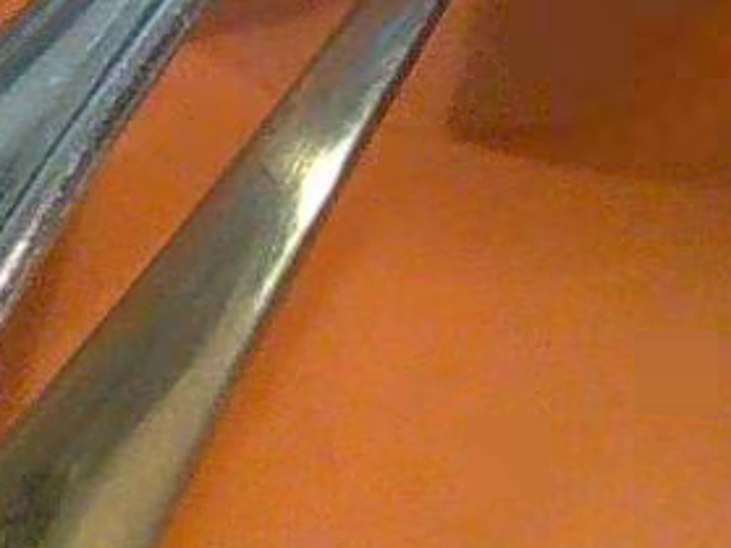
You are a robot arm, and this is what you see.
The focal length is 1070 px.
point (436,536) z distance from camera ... 2.8 inches
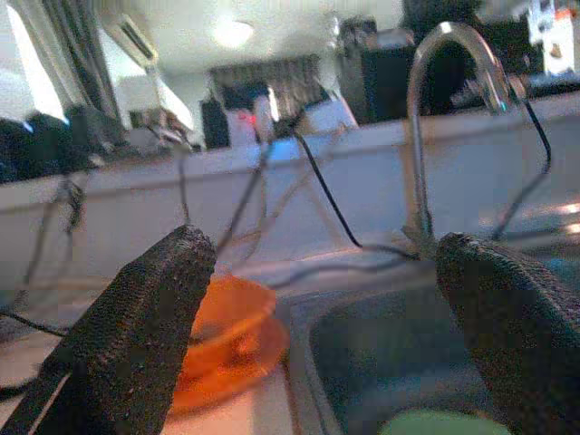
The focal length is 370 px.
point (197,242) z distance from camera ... 3.7 inches
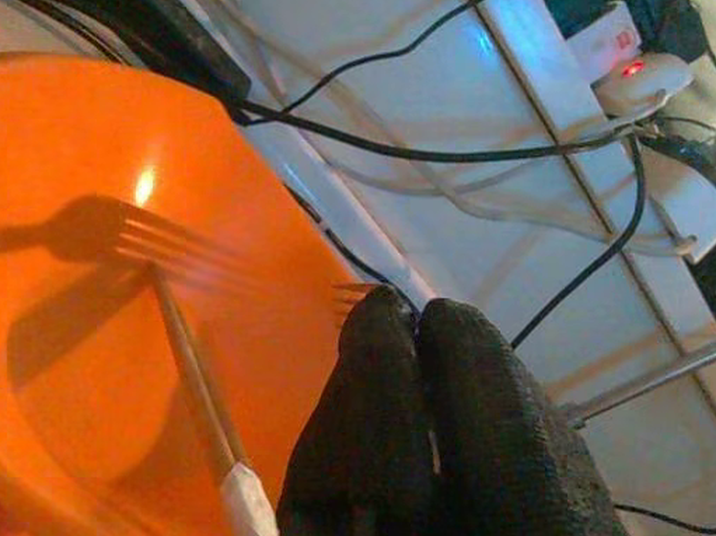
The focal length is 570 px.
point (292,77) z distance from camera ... 16.6 inches
